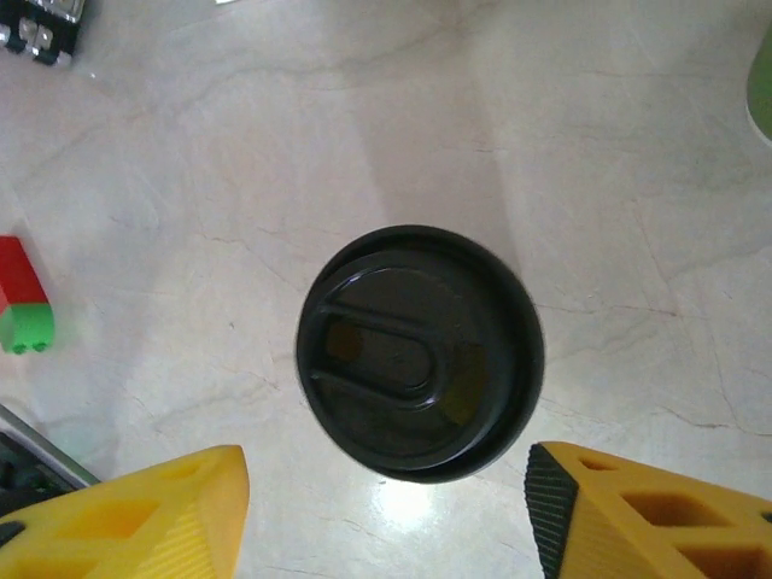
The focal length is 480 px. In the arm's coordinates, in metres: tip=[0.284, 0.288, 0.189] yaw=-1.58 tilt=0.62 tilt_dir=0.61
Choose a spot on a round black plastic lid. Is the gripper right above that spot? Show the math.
Round black plastic lid: at (422, 349)
Going straight down, the gripper lands at: (457, 412)
Gap right in the image ≈ -0.011 m
Gap up in the image ≈ 0.019 m
Image right, in the arm's axes = (cos(yaw), sin(yaw)) = (cos(-1.58), sin(-1.58)) = (-0.009, -1.000)
Image up, in the arm's axes = (-sin(yaw), cos(yaw)) = (1.000, -0.009)
Move = gap right × image right + gap up × image up = -0.011 × (-0.009, -1.000) + 0.019 × (1.000, -0.009) = (0.019, 0.011) m
Goal = tip + move = (0.284, 0.288) + (0.019, 0.011) = (0.303, 0.299) m
Length of the move = √(0.019² + 0.011²) = 0.022 m
Lined up (within 0.02 m)? 0.022 ≥ 0.02, so no
